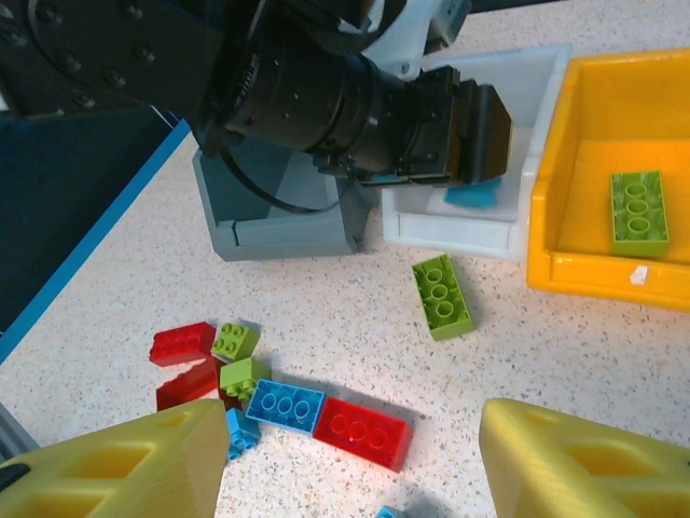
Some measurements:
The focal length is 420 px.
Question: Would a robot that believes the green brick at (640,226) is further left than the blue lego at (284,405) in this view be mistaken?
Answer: yes

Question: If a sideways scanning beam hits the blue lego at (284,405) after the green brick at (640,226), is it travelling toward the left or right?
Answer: left

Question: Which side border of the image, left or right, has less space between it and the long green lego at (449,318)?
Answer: right

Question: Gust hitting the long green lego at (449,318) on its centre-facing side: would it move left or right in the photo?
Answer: right

